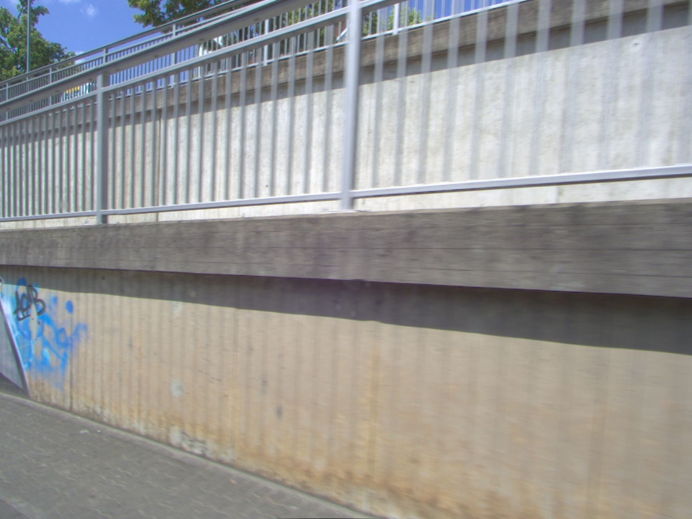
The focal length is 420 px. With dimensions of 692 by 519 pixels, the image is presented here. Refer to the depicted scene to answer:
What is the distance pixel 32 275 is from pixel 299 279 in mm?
3272

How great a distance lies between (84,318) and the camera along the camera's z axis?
3.56 metres

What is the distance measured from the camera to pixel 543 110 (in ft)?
6.26

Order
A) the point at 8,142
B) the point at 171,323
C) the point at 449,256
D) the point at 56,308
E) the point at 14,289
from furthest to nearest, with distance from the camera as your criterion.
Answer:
the point at 8,142, the point at 14,289, the point at 56,308, the point at 171,323, the point at 449,256

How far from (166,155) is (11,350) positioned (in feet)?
9.62

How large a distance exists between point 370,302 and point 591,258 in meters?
1.01

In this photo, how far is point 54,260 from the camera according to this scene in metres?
3.60

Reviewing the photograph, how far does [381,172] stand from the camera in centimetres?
228

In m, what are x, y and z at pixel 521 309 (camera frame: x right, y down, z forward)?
(0.77, 0.21, 1.90)

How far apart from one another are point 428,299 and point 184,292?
5.74ft

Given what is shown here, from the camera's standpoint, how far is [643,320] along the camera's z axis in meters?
1.69

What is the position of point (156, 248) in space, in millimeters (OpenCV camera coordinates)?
(-1334, -75, 2921)

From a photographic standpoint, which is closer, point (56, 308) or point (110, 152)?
point (110, 152)

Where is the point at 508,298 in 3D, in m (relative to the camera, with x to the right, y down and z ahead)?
(0.72, 0.17, 1.93)

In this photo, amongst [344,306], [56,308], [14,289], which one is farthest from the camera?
[14,289]

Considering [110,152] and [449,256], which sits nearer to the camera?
[449,256]

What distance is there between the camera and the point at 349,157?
93.4 inches

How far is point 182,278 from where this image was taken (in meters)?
2.95

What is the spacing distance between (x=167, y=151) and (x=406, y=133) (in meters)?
1.88

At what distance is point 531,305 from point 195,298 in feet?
6.89

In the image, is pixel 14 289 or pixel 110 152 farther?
pixel 14 289

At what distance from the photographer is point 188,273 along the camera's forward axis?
2.77 m

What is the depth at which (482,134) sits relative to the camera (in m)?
2.07
